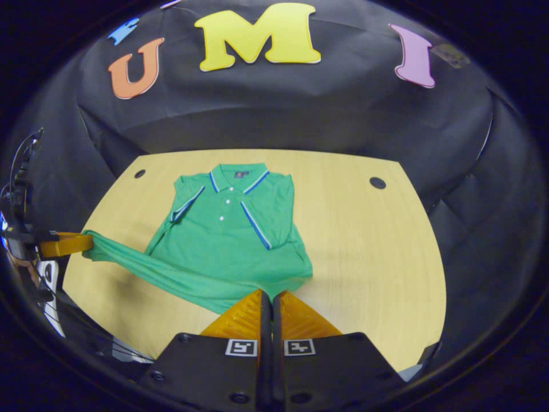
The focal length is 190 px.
Measure how far the spot at pixel [389, 272] and the spot at pixel [221, 167] are from each other.
a. 56.1 cm b. 7.5 cm c. 28.7 cm d. 14.7 cm
-> a
Please determine whether the spot at pixel [221, 167] is closer to the camera than the spot at pixel [293, 208].
a. No b. Yes
-> a
how far away is the spot at pixel [119, 161] from the camera in this shot
a. 91.1 cm b. 64.6 cm
-> b
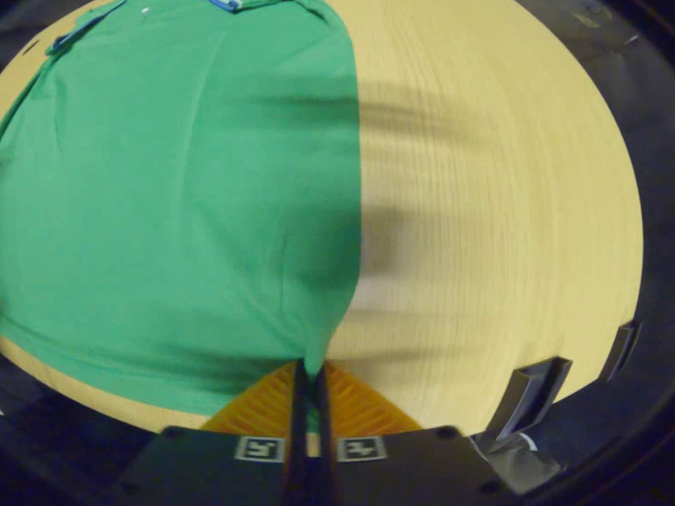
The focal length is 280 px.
Measure how far the spot at pixel [216, 56] and the spot at pixel [382, 118] are from each other.
a. 11.9 cm b. 17.7 cm
-> a
how far away is the spot at pixel [474, 364] from the camera in this shot
a. 14.2 cm b. 27.2 cm
-> a
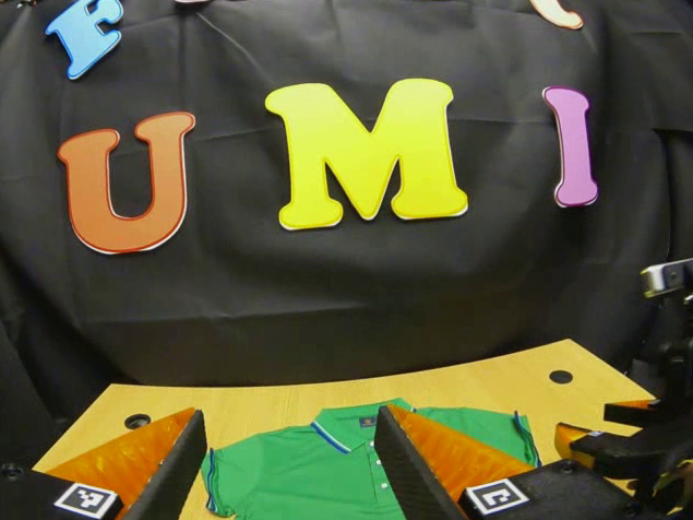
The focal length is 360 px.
Measure how far the spot at pixel [134, 103] and the spot at pixel [74, 350] are from each other.
a. 57.8 cm b. 204.9 cm c. 108.8 cm
-> a
how far away is the spot at pixel [134, 103] from the camera in this shot
a. 13.0 cm b. 48.4 cm c. 93.5 cm d. 25.0 cm
-> b
